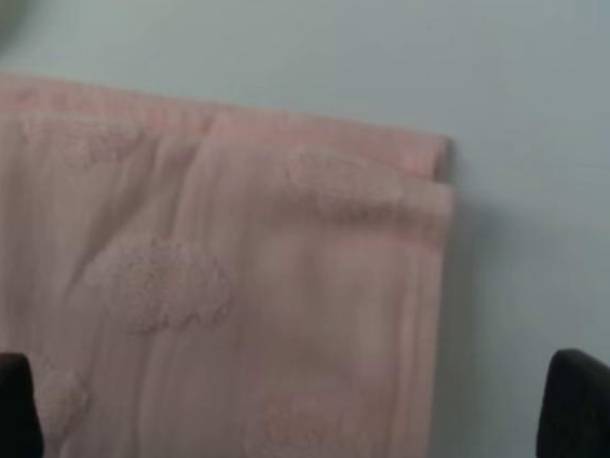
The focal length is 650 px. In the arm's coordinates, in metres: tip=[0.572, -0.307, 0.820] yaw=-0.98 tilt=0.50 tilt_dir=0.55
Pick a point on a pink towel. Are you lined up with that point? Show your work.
Pink towel: pixel (211, 275)
Where the gripper would land: (272, 334)
Error right in the picture: about -0.020 m
Error up in the picture: about 0.019 m
Picture right, in the arm's axes = (cos(yaw), sin(yaw)) = (cos(-0.98), sin(-0.98)) = (0.557, -0.830)
Picture up, in the arm's axes = (-sin(yaw), cos(yaw)) = (0.830, 0.557)
Move = error right * picture right + error up * picture up = -0.020 * (0.557, -0.830) + 0.019 * (0.830, 0.557) = (0.005, 0.027) m
New position = tip + move = (0.572, -0.307) + (0.005, 0.027) = (0.577, -0.280) m
Length of the move = sqrt(0.005^2 + 0.027^2) = 0.027 m
Lined up (within 0.02 m)? 0.027 >= 0.02, so no
